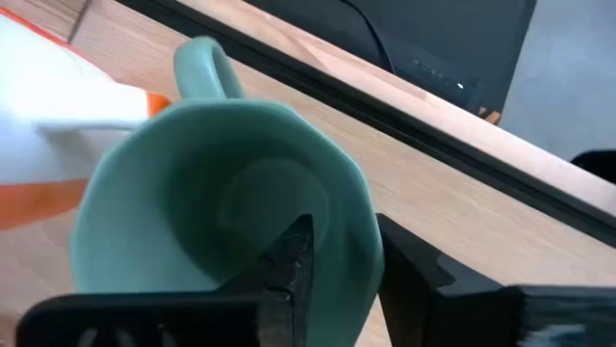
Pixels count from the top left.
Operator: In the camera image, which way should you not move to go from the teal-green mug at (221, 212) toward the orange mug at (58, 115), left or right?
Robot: Right.
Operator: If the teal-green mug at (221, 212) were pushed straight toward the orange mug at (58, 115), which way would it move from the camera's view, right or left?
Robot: Left.
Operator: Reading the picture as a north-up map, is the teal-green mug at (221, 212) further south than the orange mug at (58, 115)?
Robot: Yes.
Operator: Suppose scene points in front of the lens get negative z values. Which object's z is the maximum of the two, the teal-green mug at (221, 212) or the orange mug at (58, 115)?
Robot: The orange mug.
